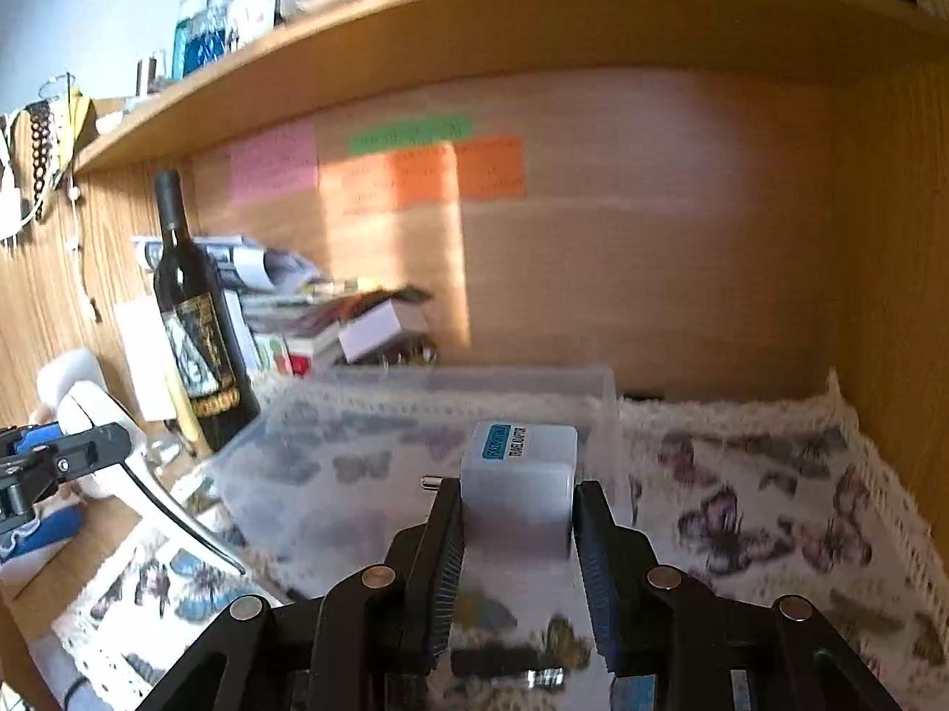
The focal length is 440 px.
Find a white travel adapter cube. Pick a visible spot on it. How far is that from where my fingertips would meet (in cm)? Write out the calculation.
Where the fingertips would meet: at (522, 510), depth ≈ 12.9 cm
White travel adapter cube: at (521, 479), depth ≈ 10.6 cm
Ahead = object depth − fingertip depth = 10.6 − 12.9 = -2.3 cm
Right of the fingertips ≈ 0.0 cm
Down from the fingertips ≈ -1.4 cm
Total distance = √(ahead² + right² + down²) = √((-2.3)² + 0.0² + (-1.4)²) = 2.7 cm
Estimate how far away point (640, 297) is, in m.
0.417
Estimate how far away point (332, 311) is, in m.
0.409
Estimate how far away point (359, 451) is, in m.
0.369
